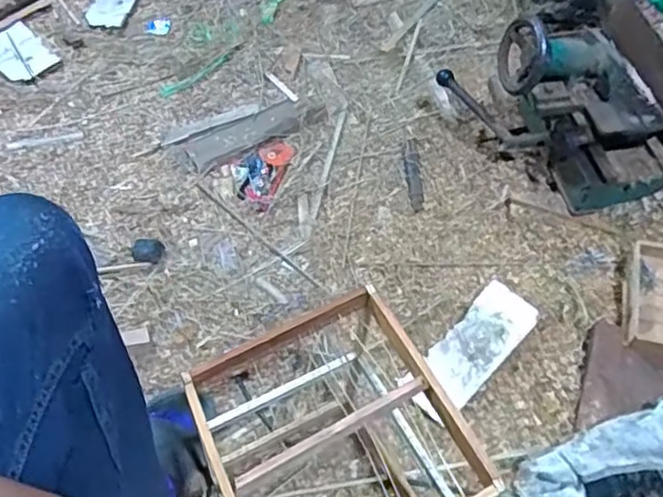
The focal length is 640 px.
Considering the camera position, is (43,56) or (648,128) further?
(43,56)

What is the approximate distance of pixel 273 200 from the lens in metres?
1.152

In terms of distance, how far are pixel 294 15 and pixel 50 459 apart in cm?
121.0

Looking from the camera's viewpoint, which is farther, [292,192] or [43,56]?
[43,56]

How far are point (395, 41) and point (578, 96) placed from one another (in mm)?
487

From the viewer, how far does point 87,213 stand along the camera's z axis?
112.9 centimetres

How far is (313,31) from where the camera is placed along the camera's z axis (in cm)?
143.6

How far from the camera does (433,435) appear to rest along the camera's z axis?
0.935 m

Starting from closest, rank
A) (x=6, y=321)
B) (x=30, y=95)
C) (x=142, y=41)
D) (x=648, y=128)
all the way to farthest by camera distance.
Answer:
1. (x=6, y=321)
2. (x=648, y=128)
3. (x=30, y=95)
4. (x=142, y=41)

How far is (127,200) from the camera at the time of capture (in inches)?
45.05

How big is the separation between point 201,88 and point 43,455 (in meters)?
0.949

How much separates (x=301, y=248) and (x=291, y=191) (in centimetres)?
12.0

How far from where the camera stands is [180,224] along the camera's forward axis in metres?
1.118

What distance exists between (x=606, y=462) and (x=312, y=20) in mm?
1071

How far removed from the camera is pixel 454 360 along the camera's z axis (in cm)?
97.8

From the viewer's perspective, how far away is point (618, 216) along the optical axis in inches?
41.78

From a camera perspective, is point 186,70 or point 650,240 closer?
point 650,240

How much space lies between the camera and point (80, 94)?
4.238 ft

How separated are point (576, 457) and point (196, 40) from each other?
3.592ft

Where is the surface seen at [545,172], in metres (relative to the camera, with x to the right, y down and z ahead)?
(0.364, -0.135, 1.138)

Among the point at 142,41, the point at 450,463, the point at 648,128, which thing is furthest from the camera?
the point at 142,41

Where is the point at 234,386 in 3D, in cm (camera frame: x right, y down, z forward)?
(-14.6, 20.1, 95.0)

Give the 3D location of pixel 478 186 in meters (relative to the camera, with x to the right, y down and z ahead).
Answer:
(0.255, -0.114, 1.153)
